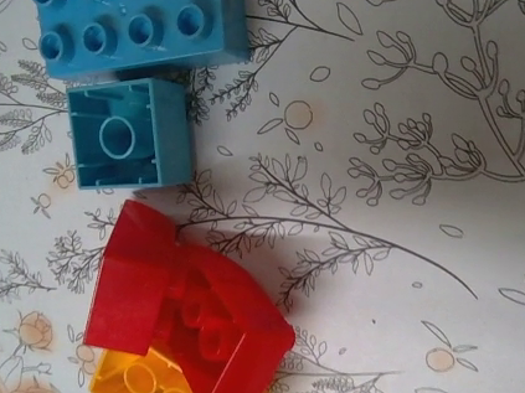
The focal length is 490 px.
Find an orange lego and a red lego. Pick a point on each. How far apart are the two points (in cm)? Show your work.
Orange lego: pixel (145, 388), depth ~ 16.8 cm
Red lego: pixel (181, 299), depth ~ 15.9 cm
Offset across the image ~ 3.5 cm
Depth offset = 16.8 - 15.9 = 0.9 cm
Distance = sqrt(offset across the image**2 + depth offset**2) = sqrt(3.5**2 + 0.9**2) = 3.6 cm
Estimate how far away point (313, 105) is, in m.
0.15
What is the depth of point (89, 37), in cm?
14.5
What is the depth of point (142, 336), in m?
0.14
